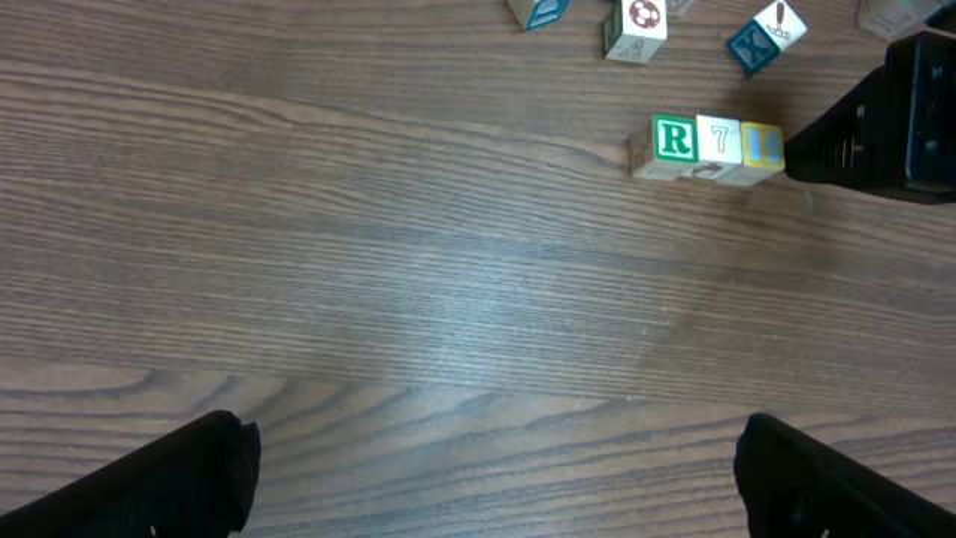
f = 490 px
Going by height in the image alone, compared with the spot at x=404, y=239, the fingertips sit lower.
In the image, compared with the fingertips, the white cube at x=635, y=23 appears higher.
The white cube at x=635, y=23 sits 306 mm from the camera.
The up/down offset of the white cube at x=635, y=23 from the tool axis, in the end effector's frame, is 78 mm up.
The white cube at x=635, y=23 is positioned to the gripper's right.
